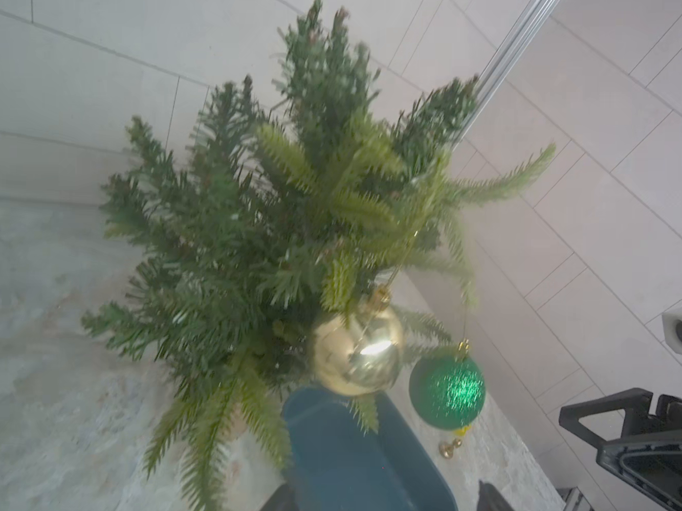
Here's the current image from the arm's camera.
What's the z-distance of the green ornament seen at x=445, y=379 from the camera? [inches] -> 9.7
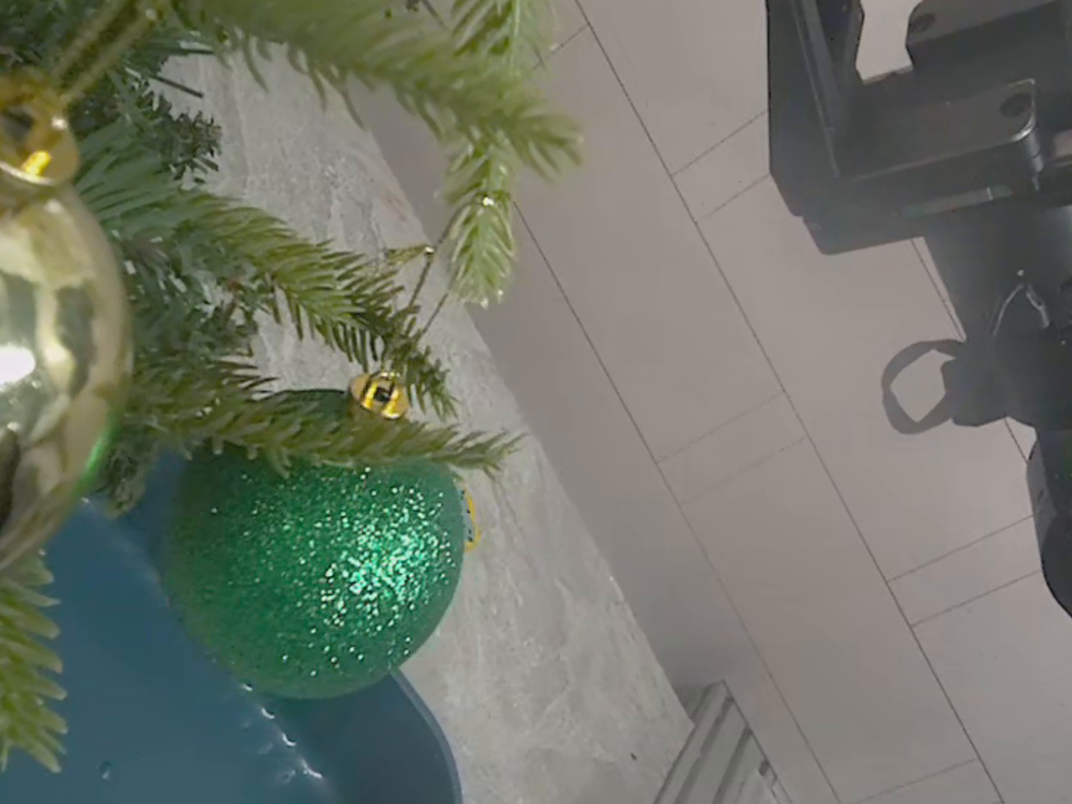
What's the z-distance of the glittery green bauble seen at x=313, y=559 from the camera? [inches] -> 7.0
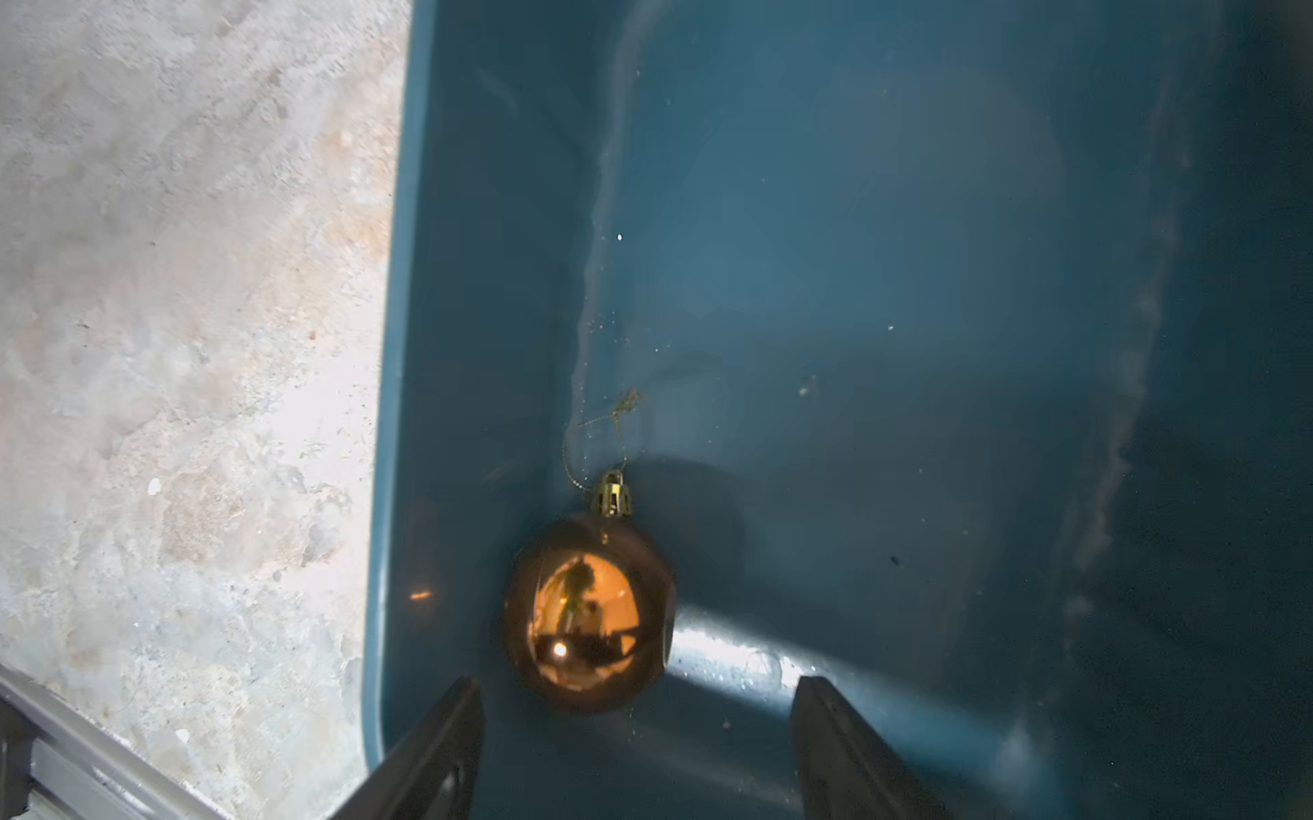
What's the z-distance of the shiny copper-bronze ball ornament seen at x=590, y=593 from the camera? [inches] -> 4.7
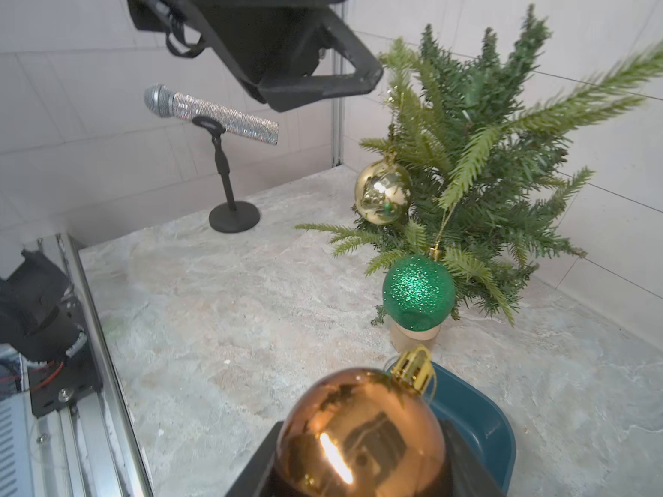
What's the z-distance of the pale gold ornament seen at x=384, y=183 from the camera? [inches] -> 10.4
